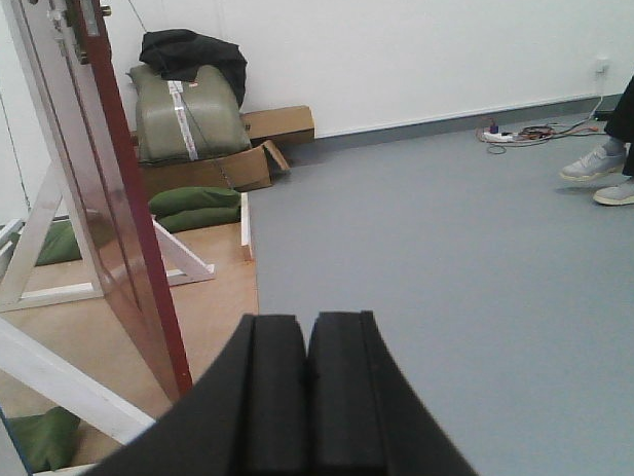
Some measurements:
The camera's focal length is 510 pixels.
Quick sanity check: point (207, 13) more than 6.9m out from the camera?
no
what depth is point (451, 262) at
1.99m
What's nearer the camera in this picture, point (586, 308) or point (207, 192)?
point (586, 308)
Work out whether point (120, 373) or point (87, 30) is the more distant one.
point (120, 373)
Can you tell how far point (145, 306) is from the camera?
1.29m
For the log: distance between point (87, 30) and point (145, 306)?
0.67m
